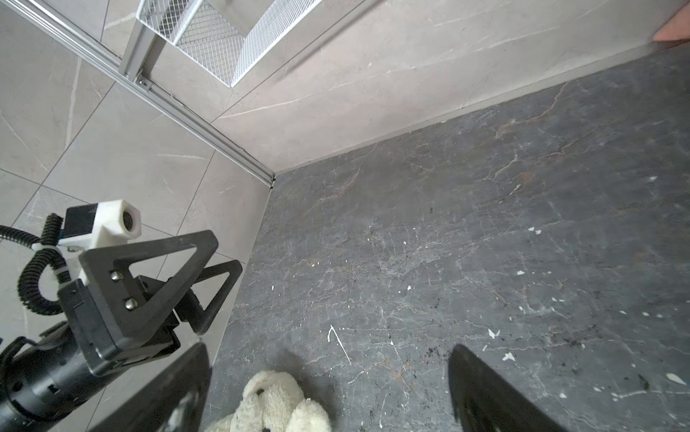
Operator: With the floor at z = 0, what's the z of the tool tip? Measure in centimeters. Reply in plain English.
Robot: The tips are 27.5 centimeters up.
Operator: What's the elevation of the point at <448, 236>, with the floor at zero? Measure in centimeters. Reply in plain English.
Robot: It's 0.0 centimeters up.
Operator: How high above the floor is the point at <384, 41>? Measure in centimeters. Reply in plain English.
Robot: Its height is 15.9 centimeters.
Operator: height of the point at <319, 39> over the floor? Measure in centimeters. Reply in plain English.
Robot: Its height is 21.8 centimeters.
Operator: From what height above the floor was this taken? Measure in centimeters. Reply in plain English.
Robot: The camera is at 35.8 centimeters.
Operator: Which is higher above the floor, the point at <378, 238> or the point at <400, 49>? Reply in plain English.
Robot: It's the point at <400, 49>.
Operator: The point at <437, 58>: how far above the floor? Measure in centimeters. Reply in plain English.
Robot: It's 9.2 centimeters up.
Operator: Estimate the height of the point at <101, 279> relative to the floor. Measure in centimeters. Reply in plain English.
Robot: It's 33.2 centimeters up.
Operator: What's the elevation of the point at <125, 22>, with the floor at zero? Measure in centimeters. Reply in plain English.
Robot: Its height is 44.3 centimeters.
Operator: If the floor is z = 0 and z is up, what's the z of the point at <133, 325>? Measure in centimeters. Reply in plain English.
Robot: It's 30.9 centimeters up.
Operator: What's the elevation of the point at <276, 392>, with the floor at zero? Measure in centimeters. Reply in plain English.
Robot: It's 6.0 centimeters up.
